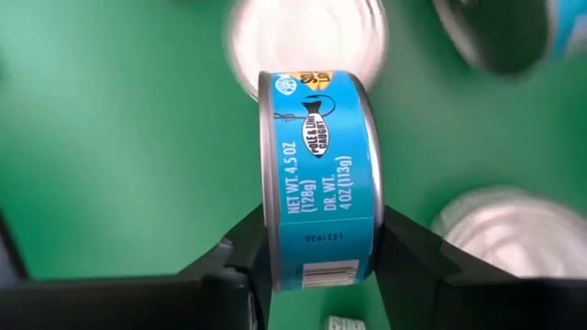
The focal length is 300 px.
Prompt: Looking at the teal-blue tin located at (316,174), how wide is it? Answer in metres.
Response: 0.034 metres

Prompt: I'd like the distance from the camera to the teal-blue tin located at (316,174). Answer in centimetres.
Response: 8.5 centimetres

